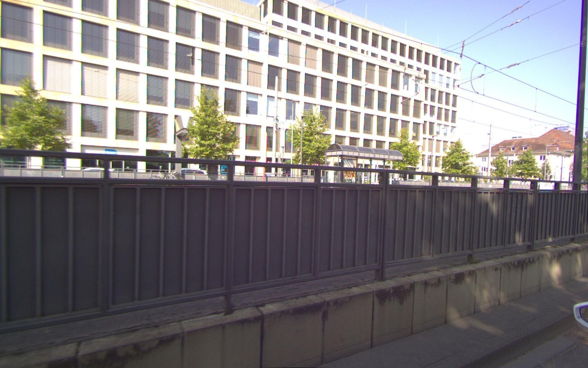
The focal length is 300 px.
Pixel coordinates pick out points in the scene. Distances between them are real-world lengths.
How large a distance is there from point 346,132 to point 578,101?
3982cm

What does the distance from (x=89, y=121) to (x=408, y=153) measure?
38473 mm

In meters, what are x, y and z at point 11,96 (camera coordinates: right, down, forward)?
(-24.60, -7.48, 26.05)

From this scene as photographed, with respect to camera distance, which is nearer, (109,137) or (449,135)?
(109,137)

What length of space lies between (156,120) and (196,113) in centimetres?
723

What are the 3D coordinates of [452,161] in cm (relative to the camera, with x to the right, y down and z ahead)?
(2449, -374, 4714)

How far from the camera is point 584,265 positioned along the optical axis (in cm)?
485

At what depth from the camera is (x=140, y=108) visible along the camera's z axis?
30694 mm

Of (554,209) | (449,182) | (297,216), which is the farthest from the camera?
(449,182)

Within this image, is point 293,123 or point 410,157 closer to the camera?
point 293,123

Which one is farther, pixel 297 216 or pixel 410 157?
pixel 410 157

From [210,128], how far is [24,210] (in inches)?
696

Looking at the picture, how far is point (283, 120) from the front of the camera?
1266 inches

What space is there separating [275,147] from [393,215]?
1447 inches

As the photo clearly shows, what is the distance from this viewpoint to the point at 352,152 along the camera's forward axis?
19712 millimetres

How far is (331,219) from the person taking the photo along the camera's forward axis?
243 cm

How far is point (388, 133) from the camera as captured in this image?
49345 millimetres

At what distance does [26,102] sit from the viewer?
71.2ft

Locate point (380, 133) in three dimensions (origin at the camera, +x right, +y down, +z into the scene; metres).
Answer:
(13.33, -7.96, 47.86)

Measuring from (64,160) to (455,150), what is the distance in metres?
49.4

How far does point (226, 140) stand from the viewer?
29010 millimetres

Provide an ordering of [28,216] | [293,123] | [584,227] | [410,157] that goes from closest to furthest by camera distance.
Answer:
1. [584,227]
2. [28,216]
3. [293,123]
4. [410,157]

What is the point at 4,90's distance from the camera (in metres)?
25.5
